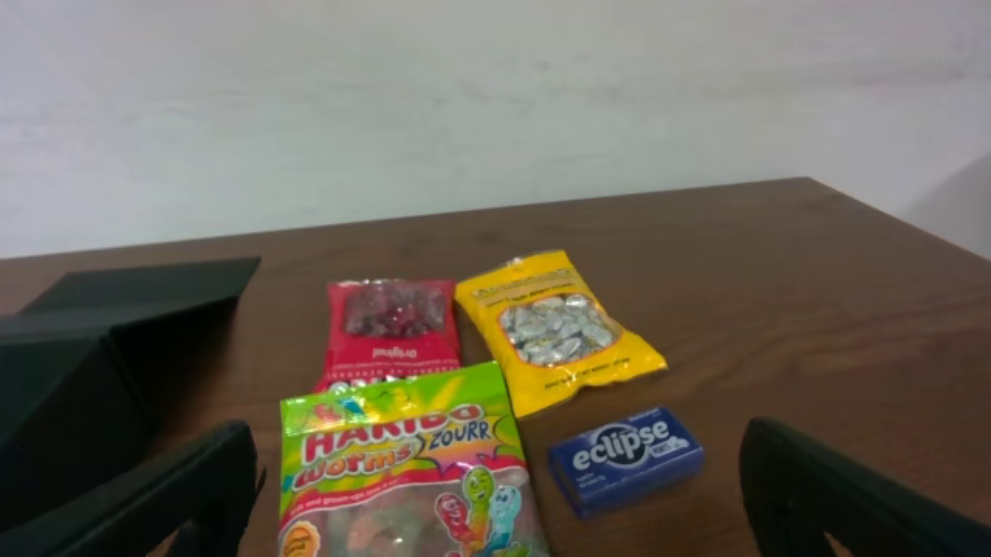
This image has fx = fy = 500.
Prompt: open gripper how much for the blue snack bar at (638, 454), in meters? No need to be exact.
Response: 0.04 meters

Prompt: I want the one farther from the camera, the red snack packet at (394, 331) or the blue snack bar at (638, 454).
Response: the red snack packet

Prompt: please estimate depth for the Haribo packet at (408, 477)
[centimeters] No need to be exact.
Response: 27 centimeters

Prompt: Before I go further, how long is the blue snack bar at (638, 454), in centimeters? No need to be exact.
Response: 8 centimeters

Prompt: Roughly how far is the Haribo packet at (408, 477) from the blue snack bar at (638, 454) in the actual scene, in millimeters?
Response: 125 millimeters

